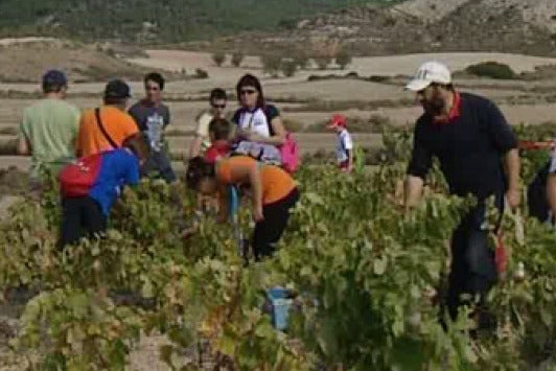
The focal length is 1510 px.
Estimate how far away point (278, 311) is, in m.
7.641
